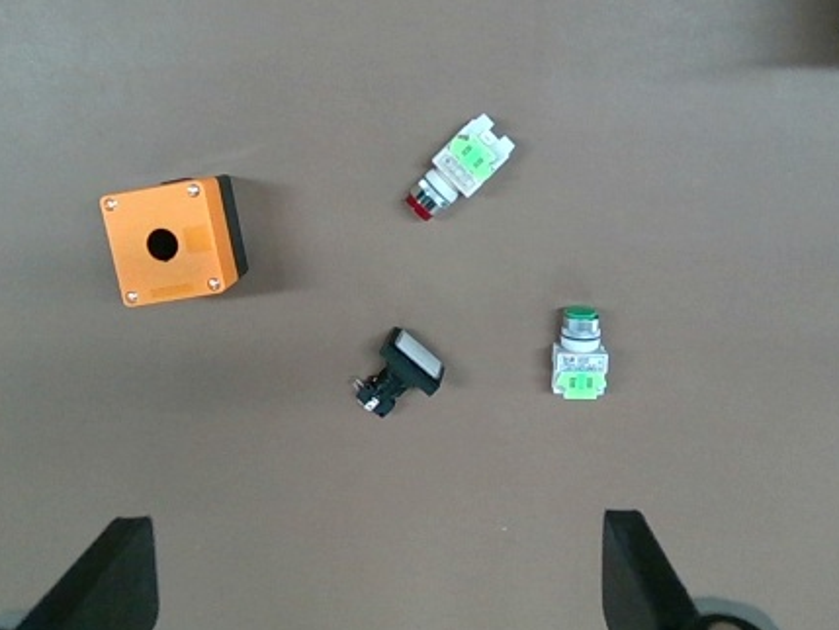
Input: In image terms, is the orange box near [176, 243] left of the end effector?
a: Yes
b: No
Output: a: Yes
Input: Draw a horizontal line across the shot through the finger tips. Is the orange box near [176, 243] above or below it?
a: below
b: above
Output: b: above
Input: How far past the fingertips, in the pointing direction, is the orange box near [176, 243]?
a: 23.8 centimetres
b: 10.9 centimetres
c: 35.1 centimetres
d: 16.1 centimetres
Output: c: 35.1 centimetres
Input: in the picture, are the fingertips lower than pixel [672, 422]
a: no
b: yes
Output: b: yes
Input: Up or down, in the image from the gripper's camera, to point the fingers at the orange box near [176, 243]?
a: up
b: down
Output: a: up
